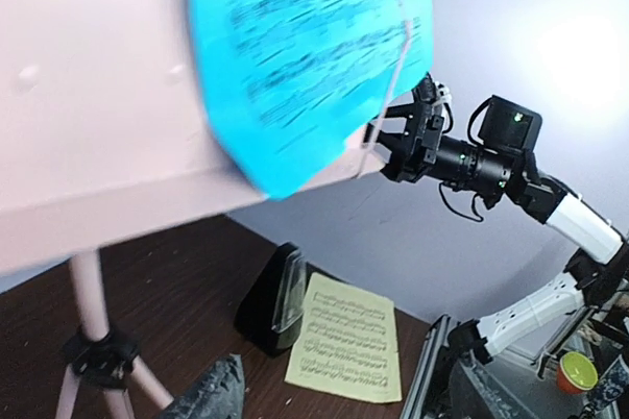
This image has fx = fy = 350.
Taking horizontal pixel position as a number rising toward the right, does the stand leg at 70,380 score higher than the blue page at 297,30? Format: JSON
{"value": "no"}
A person facing toward the camera: which side of the stand leg at 70,380 is the blue page at 297,30 on for them, right or left? Format: JSON
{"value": "left"}
